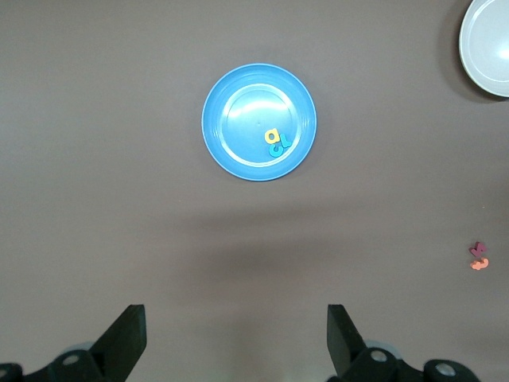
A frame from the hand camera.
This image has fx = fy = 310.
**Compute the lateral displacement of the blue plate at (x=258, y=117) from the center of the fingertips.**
13 millimetres right to line up with the blue plate at (x=258, y=117).

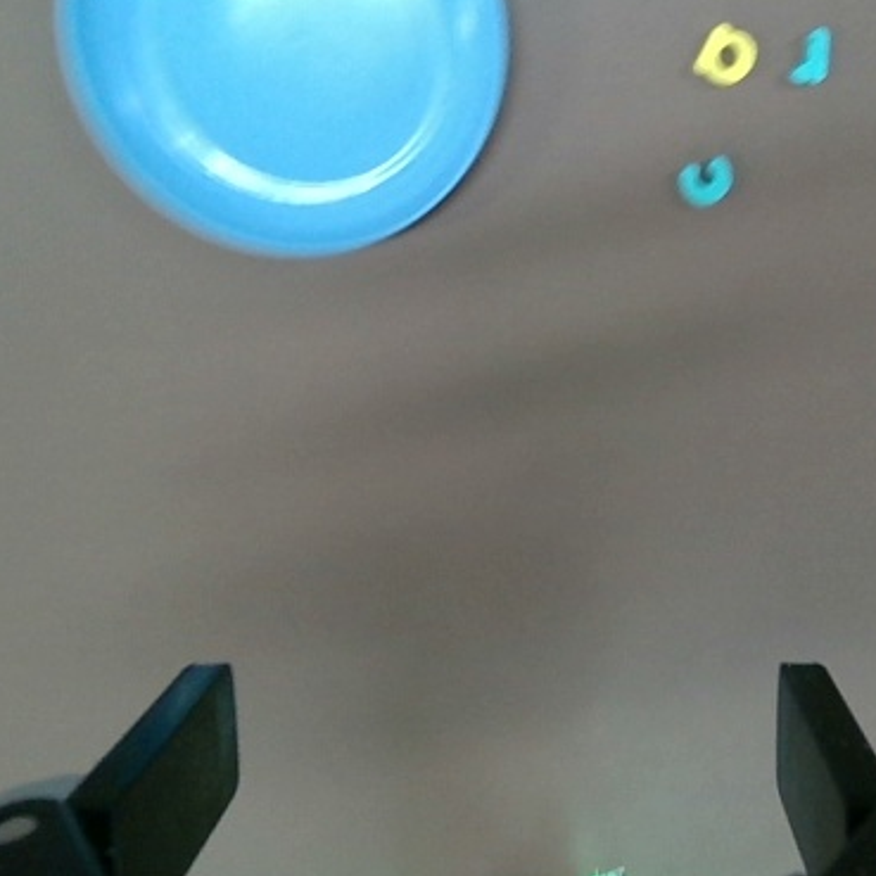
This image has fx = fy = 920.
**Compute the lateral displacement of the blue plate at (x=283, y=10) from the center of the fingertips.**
123 millimetres left to line up with the blue plate at (x=283, y=10).

